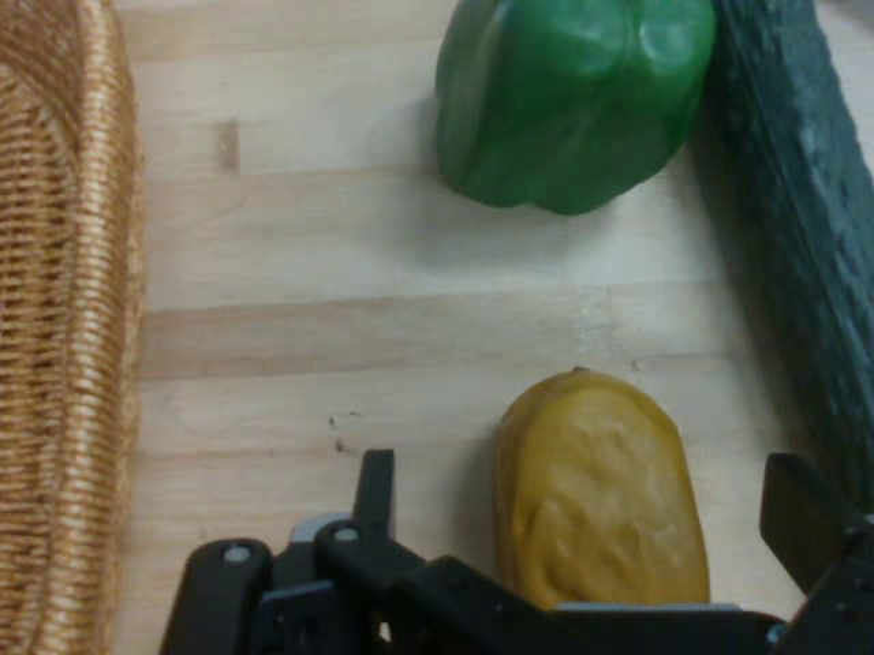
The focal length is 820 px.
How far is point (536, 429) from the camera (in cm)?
21.3
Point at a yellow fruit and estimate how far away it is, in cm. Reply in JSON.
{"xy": [596, 512], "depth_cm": 20.1}
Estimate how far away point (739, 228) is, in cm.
26.2
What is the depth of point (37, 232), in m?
0.284
